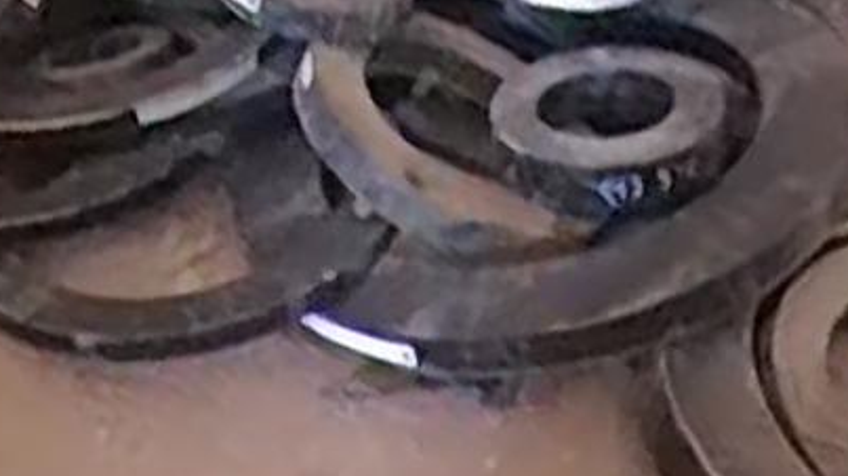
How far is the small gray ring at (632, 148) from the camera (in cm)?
112.9
